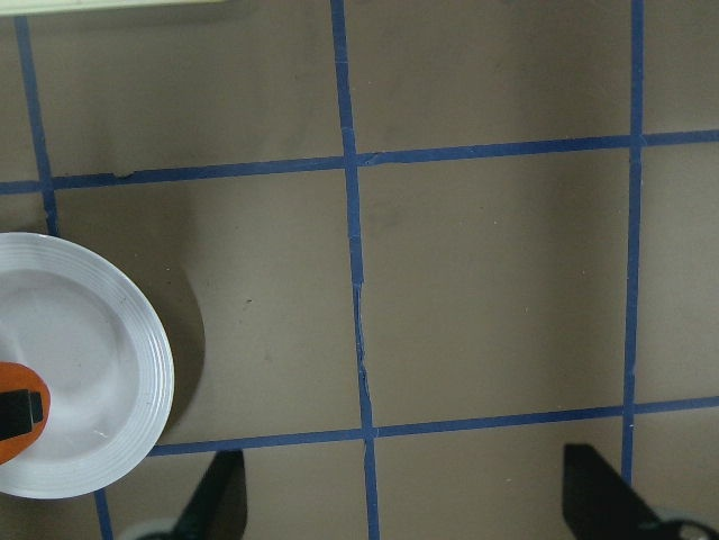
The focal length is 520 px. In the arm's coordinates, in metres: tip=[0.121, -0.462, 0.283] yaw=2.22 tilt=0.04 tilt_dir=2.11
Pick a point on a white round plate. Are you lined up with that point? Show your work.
White round plate: pixel (79, 323)
Spot straight below the gripper: (363, 298)
Gap right in the image: about -0.238 m
Gap up in the image: about -0.014 m
Image right, in the arm's axes = (cos(yaw), sin(yaw)) = (cos(2.22), sin(2.22)) = (-0.605, 0.797)
Image up, in the arm's axes = (-sin(yaw), cos(yaw)) = (-0.797, -0.605)
Move = gap right * image right + gap up * image up = -0.238 * (-0.605, 0.797) + (-0.014) * (-0.797, -0.605) = (0.155, -0.181) m
Target = tip + move = (0.121, -0.462) + (0.155, -0.181) = (0.276, -0.643) m
Distance to move = sqrt(0.155^2 + (-0.181)^2) = 0.238 m
Lined up (within 0.02 m)? 0.238 >= 0.02, so no
